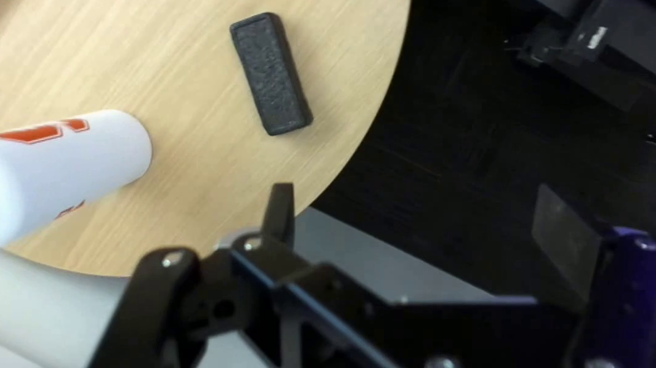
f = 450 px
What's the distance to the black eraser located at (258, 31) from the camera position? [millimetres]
Somewhere near 455 millimetres.

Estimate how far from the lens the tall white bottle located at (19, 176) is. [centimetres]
The depth is 34.3 centimetres.

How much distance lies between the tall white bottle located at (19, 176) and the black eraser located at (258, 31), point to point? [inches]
9.6 inches

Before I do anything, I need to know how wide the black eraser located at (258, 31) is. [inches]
Around 2.0 inches, I'd say.

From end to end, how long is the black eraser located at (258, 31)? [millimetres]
Probably 122 millimetres.

